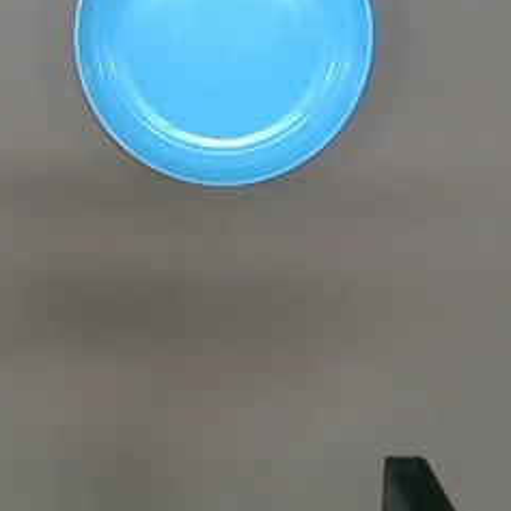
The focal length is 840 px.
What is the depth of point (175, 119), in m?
0.578
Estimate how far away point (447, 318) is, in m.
0.618
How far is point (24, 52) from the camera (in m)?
0.577
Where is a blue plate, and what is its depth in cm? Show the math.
Location: (225, 14)
Endpoints: (76, 35), (371, 35)
Size in pixels = 371 - 76 = 295 px
True size ~ 19.5 cm
Distance from the camera = focal length * true size / size in pixels = 840 * 19.5 / 295 = 55.5 cm
